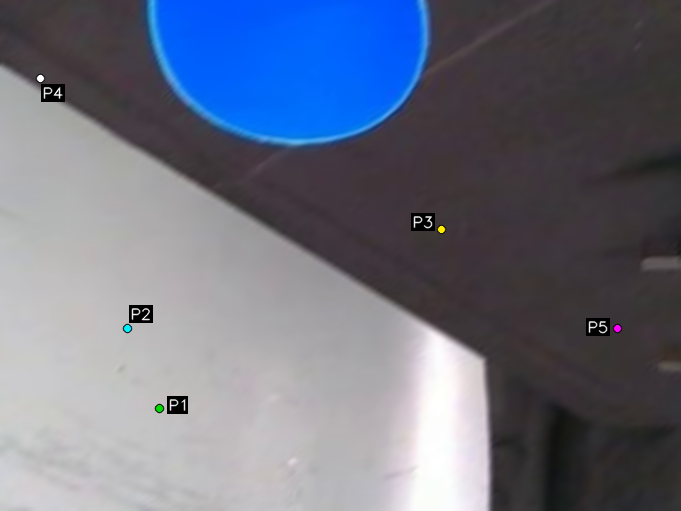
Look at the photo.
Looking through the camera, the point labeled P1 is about 0.782 m away.
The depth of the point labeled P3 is 0.551 m.
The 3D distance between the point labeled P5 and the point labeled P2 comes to 0.464 m.
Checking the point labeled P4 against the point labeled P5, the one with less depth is the point labeled P4.
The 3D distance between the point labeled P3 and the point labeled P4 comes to 0.284 m.
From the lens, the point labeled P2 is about 0.777 m away.
